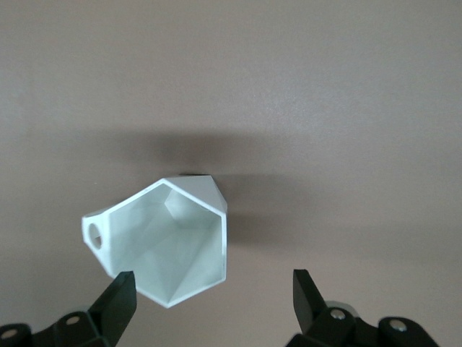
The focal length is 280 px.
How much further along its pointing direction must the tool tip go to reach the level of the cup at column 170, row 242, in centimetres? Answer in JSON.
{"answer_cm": 8.2}
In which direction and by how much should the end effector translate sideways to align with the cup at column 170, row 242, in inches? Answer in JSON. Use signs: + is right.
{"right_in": -1.7}
